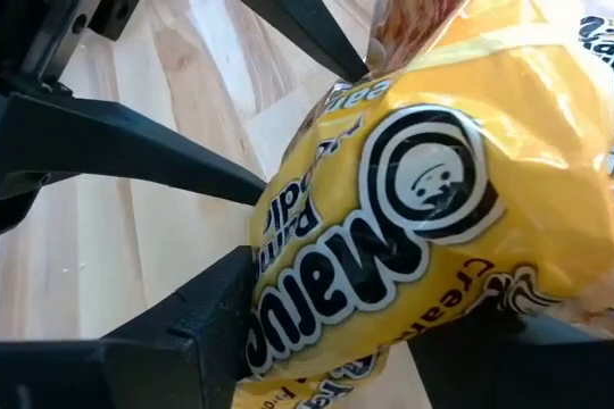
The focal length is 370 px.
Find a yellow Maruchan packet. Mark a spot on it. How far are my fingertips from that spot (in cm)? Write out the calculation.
Where the fingertips would meet: pixel (330, 268), depth ~ 10.9 cm
Yellow Maruchan packet: pixel (438, 210), depth ~ 5.9 cm
Forward = object depth - fingertip depth = 5.9 - 10.9 = -5.0 cm
Right of the fingertips ~ 1.2 cm
Down from the fingertips ~ -1.8 cm
Straight-line distance = sqrt(forward**2 + right**2 + down**2) = sqrt((-5.0)**2 + 1.2**2 + (-1.8)**2) = 5.4 cm
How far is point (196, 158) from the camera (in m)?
0.103
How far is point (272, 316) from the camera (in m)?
0.083
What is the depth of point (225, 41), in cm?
28.0
